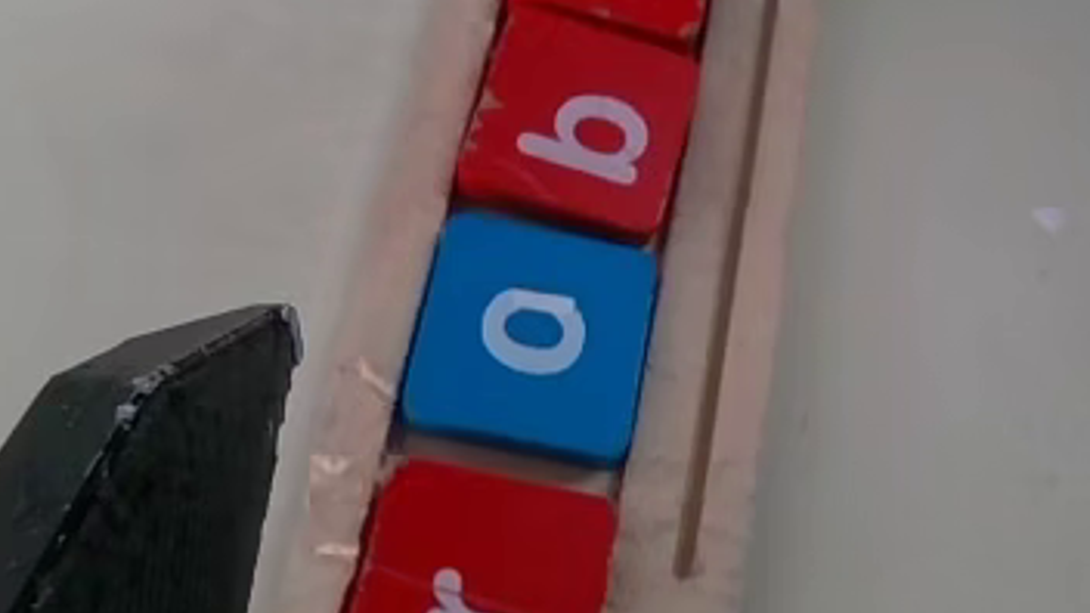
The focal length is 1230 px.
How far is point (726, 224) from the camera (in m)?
0.180
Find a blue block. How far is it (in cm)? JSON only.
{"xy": [527, 357], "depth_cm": 16.5}
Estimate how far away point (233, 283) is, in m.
0.168
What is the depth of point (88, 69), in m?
0.178
